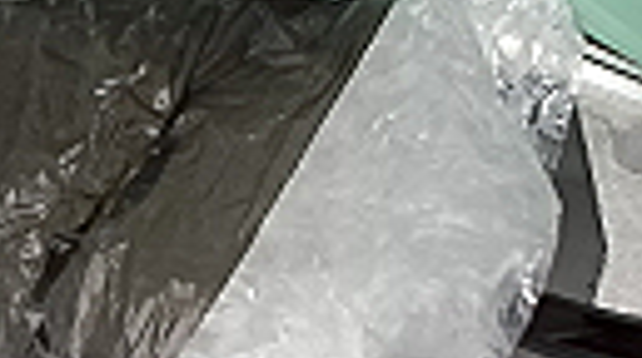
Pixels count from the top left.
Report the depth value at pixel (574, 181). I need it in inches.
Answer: Approx. 24 in.
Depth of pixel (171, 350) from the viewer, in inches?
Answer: Approx. 5 in.
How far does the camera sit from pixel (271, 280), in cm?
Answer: Approx. 14 cm.
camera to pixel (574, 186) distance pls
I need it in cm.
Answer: Approx. 61 cm.
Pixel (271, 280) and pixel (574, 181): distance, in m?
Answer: Approx. 0.60 m.
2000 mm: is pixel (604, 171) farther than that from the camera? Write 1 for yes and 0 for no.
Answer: 0
